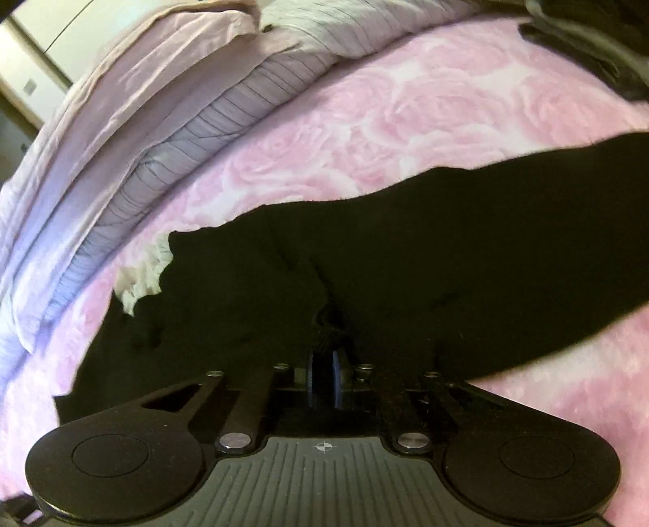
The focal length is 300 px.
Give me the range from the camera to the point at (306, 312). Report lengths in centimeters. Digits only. 17
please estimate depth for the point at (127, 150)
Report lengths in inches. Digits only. 13
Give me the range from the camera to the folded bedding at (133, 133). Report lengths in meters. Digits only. 0.31
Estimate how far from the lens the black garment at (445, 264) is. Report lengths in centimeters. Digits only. 14
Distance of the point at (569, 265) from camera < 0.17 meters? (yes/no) yes
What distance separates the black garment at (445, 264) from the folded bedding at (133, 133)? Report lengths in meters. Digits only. 0.40
